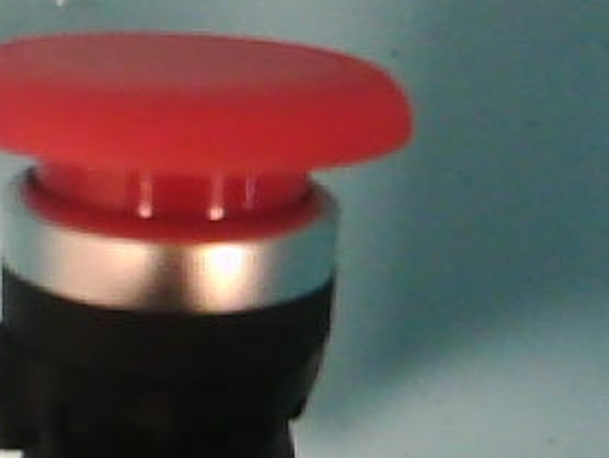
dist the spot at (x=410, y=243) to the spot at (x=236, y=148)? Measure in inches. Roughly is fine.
3 inches.
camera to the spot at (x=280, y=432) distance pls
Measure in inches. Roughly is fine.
4 inches.
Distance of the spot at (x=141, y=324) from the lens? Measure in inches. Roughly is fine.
3 inches.
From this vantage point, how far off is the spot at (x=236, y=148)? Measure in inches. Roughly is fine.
3 inches.
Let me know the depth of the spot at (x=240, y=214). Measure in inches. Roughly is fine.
3 inches.
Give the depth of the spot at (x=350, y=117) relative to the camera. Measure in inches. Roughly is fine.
3 inches.
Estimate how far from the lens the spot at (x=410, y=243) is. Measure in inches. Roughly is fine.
6 inches.
